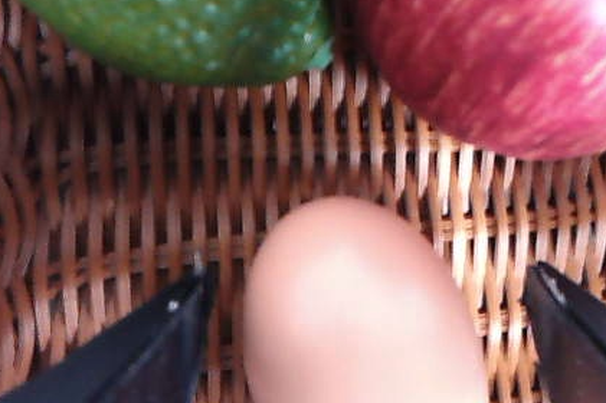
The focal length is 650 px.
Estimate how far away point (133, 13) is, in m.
0.097
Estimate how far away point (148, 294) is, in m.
0.138
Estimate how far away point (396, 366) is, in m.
0.108
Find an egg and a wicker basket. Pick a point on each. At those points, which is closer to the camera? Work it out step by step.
Egg: at (363, 351), depth ≈ 10.7 cm
Wicker basket: at (65, 182), depth ≈ 13.7 cm
Compare the depths: 10.7 < 13.7
Closer: egg
